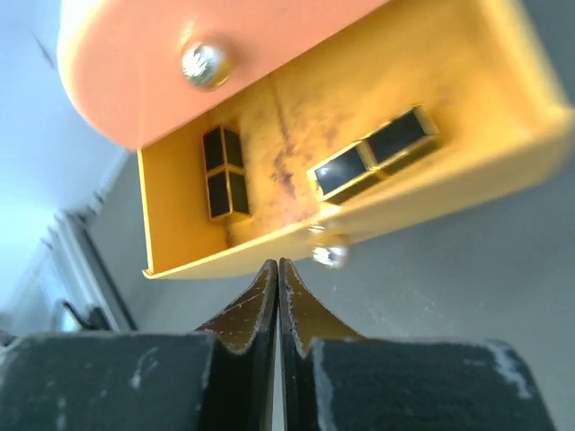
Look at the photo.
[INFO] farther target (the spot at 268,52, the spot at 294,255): spot at 294,255
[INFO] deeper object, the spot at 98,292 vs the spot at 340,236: spot at 98,292
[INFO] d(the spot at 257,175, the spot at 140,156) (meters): 0.084
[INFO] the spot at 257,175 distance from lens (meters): 0.270
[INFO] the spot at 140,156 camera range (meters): 0.235
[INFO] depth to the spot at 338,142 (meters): 0.236
